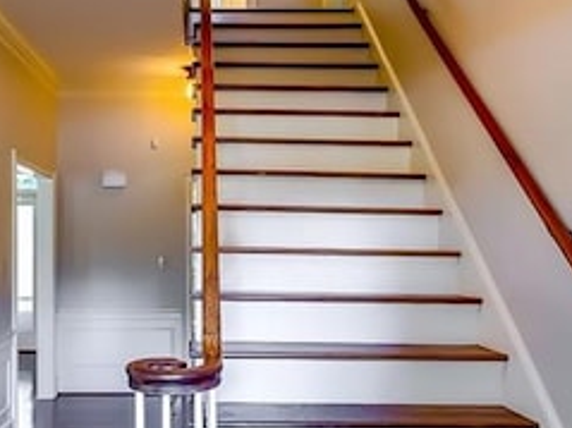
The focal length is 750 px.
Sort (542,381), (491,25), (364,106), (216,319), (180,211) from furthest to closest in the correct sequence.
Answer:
(180,211) → (364,106) → (491,25) → (542,381) → (216,319)

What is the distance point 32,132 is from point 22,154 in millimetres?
344

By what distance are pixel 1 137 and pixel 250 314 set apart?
2.53 metres

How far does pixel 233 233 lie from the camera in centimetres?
337

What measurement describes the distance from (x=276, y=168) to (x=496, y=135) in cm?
133

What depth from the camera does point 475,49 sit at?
3216mm

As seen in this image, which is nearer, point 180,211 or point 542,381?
point 542,381

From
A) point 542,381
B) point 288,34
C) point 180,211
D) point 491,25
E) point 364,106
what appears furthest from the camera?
point 180,211

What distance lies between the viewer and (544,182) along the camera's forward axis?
2569 mm

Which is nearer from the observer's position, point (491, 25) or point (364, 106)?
point (491, 25)

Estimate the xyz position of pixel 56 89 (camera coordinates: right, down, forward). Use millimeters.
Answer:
(-1993, -1066, 6319)

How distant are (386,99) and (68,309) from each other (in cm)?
347

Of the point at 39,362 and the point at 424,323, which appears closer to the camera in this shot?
the point at 424,323

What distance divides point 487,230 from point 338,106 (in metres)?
1.62

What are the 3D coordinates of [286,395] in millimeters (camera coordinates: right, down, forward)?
(-8, 664, 2701)

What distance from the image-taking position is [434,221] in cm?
351

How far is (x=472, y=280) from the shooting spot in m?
3.15

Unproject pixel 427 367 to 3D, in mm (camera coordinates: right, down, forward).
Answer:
(504, 563, 2769)

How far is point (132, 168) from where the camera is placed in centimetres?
657

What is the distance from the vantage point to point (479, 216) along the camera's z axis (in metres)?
3.14

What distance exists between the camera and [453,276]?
3.30 metres

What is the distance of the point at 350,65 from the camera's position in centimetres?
490

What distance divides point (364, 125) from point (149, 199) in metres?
2.87
